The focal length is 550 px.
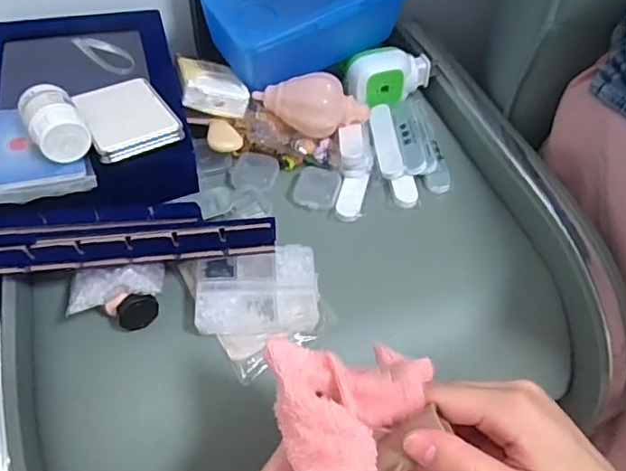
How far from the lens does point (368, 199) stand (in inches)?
17.86

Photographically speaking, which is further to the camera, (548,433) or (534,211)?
(534,211)

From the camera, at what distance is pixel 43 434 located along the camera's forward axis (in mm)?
347

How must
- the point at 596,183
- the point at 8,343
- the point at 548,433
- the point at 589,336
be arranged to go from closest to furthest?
the point at 548,433, the point at 8,343, the point at 589,336, the point at 596,183

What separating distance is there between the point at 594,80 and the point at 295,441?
1.201ft

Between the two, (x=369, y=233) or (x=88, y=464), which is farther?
(x=369, y=233)

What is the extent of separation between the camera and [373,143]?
0.482 m

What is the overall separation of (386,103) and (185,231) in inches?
9.54

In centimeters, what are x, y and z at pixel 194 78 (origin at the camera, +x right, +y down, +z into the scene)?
(-9.3, -12.4, 43.7)

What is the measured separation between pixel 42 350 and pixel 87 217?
0.303 feet

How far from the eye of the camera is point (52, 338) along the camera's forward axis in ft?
1.219

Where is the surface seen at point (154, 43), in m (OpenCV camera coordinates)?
(-0.137, -0.165, 0.477)

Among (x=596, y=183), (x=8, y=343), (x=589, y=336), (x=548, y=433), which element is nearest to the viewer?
(x=548, y=433)

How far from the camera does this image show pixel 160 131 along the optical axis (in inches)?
14.63

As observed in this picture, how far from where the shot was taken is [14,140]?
1.208 ft

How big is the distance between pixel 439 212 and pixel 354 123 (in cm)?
10.2

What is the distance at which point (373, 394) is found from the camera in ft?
0.838

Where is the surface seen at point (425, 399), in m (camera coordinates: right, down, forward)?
(0.052, 0.075, 0.256)

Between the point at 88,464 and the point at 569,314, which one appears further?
the point at 569,314

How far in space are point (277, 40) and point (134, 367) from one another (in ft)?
0.844

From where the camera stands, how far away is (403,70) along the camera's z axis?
500 millimetres

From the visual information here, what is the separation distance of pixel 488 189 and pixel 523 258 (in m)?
0.067

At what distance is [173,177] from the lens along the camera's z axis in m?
0.409
